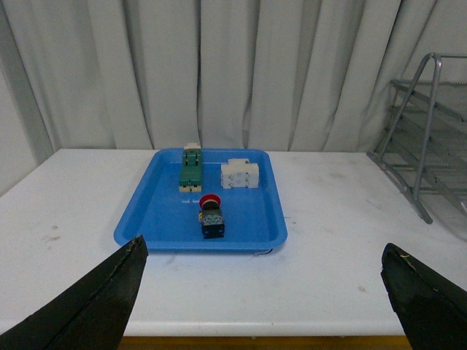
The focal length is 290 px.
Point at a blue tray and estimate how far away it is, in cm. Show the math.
Pixel: (157, 218)
Endpoints: (132, 198), (280, 202)
Apparent size = sqrt((280 - 132)**2 + (202 - 198)**2) = 148 px
Real size ~ 26.1 cm
Depth = focal length * real size / apparent size = 290 * 26.1 / 148 = 51.1 cm
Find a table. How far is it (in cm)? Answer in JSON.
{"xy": [344, 218], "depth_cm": 52.5}
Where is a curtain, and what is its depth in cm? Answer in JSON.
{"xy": [175, 72], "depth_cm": 61.7}
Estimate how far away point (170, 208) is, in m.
0.540
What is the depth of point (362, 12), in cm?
57.1
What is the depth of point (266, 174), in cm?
60.5
